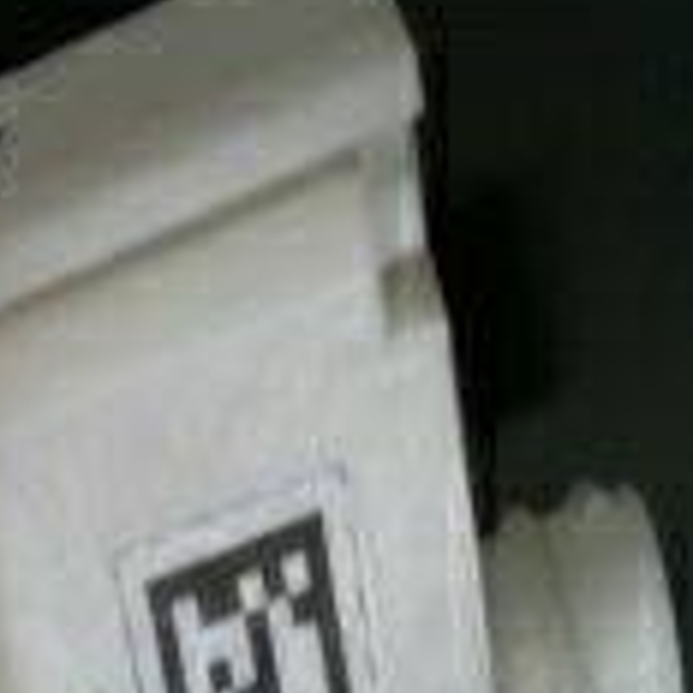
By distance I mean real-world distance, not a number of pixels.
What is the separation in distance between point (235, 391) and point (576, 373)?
0.083m

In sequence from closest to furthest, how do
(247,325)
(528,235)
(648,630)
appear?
(247,325) < (648,630) < (528,235)

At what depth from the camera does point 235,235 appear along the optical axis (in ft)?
0.314

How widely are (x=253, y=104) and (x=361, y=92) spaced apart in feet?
0.037

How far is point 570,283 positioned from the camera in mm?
161

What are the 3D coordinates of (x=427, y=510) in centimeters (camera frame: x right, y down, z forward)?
(0.9, 1.0, 10.3)

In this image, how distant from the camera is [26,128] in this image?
120mm

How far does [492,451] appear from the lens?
0.166 meters

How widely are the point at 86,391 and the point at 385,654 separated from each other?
3.7cm

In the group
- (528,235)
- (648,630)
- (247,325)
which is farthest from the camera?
(528,235)

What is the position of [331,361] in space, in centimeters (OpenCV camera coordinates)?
(-0.2, 0.1, 9.8)

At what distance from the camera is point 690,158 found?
158mm

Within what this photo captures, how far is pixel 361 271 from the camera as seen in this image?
96mm

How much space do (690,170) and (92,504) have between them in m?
0.105

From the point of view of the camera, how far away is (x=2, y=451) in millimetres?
98

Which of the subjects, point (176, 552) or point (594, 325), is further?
point (594, 325)

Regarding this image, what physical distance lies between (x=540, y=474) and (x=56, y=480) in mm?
94

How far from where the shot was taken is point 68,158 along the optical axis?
104 millimetres

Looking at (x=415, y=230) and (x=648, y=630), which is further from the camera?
(x=648, y=630)

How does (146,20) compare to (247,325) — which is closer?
(247,325)

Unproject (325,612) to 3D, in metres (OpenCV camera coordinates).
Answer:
(-0.002, 0.016, 0.105)

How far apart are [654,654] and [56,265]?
0.083m

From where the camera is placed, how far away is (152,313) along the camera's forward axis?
0.097m
